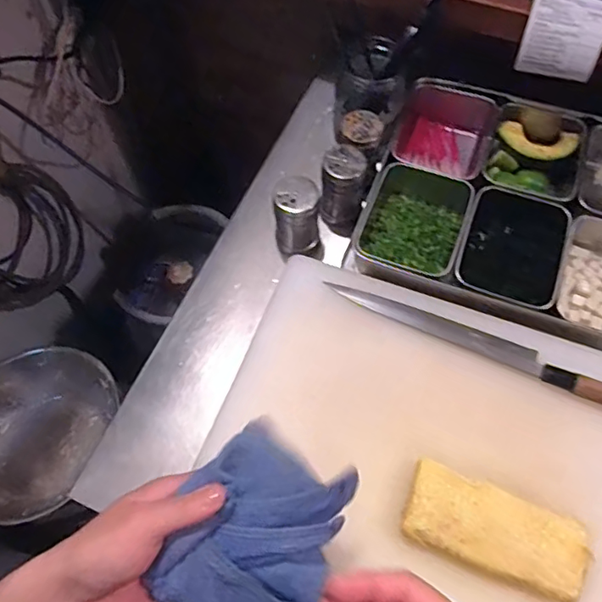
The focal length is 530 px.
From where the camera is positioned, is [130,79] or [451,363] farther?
[130,79]

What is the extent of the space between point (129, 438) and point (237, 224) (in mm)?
281

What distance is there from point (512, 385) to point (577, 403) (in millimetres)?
58

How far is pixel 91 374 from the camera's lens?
90.6 cm

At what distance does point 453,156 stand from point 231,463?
0.505 metres

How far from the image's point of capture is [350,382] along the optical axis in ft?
1.768

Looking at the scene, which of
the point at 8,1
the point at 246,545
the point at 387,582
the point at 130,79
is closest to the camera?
the point at 387,582

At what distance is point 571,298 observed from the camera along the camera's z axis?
0.583 meters

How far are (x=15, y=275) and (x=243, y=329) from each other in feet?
1.948

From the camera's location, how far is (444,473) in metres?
0.462

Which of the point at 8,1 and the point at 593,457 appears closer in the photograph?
the point at 593,457

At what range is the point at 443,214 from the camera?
651mm

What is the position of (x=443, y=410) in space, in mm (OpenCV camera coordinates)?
(140, 108, 523)

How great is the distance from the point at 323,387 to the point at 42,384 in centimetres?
55.4

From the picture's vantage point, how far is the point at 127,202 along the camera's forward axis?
120.3 centimetres

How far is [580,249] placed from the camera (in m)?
0.613

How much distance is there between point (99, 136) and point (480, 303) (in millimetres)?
844

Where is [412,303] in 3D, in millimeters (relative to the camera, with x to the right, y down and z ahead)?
(119, 2, 567)

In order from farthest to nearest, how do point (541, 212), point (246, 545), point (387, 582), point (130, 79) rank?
point (130, 79), point (541, 212), point (246, 545), point (387, 582)

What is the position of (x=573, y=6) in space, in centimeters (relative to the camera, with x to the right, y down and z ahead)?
(29.2, -31.6, 56.7)

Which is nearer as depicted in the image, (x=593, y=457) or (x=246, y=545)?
(x=246, y=545)

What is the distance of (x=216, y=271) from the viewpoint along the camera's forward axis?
635 millimetres

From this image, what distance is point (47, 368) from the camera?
86.1cm
